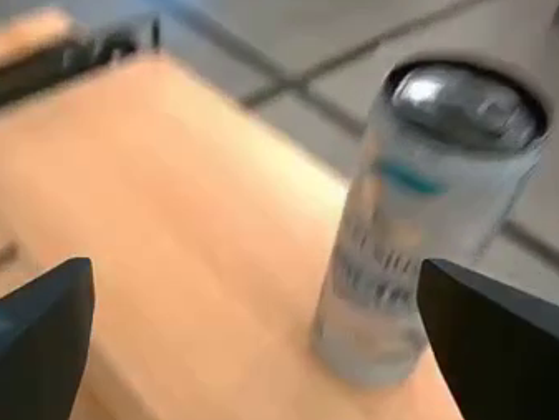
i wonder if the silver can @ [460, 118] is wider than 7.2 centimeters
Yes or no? No.
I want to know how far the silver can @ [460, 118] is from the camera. 18 centimeters.
